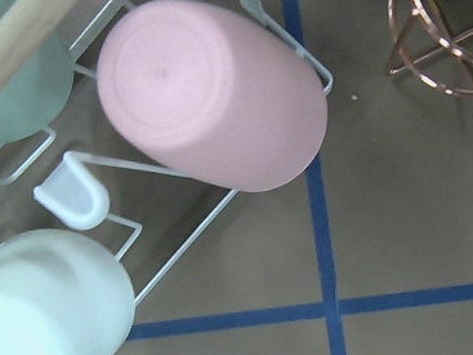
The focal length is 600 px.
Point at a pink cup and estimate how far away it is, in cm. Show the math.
Position in the image: (199, 85)
Opposite edges: (178, 169), (246, 18)
Apparent span = √((246 - 178)² + (169 - 18)²) = 166 px
True span ≈ 6.2 cm
Distance from the camera = focal length × true span / apparent span = 600 × 6.2 / 166 = 22.4 cm
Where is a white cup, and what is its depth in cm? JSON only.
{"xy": [13, 345], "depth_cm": 21.4}
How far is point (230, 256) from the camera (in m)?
0.368
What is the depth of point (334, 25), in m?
0.358
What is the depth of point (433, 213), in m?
0.361
